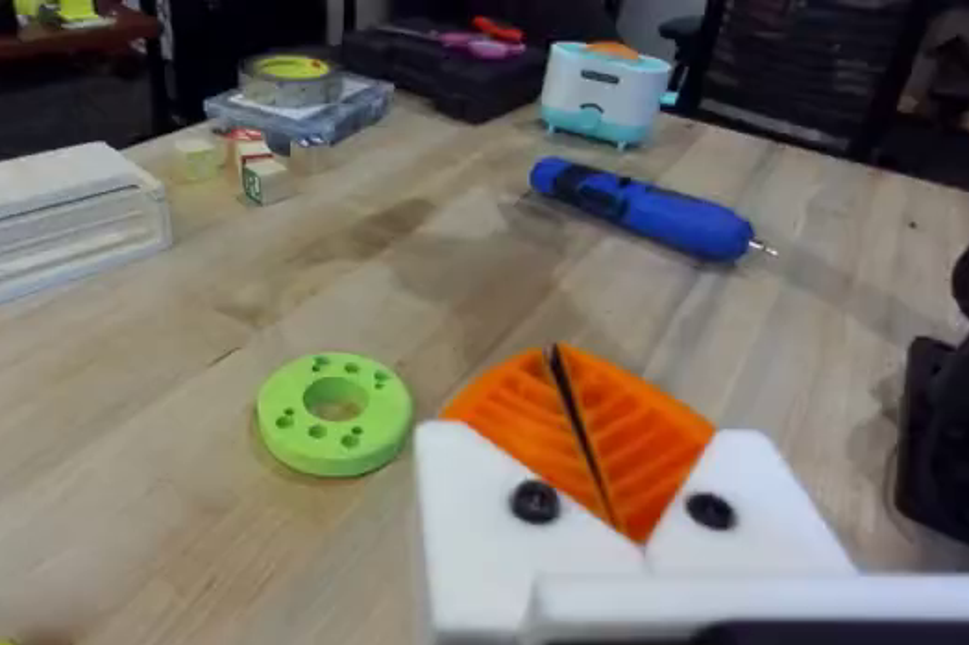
0.08 m wide hole, the screwdriver pass or not
=> Yep
Measure longest side of the screwdriver. A rough figure will do.
=> Approximately 0.23 m
Camera-wise, the tape roll at x=285, y=80 or the screwdriver, which is closer?
=> The screwdriver
How far off is the tape roll at x=285, y=80 from the screwdriver at x=686, y=222? A rough figure will do.
=> Approximately 0.42 m
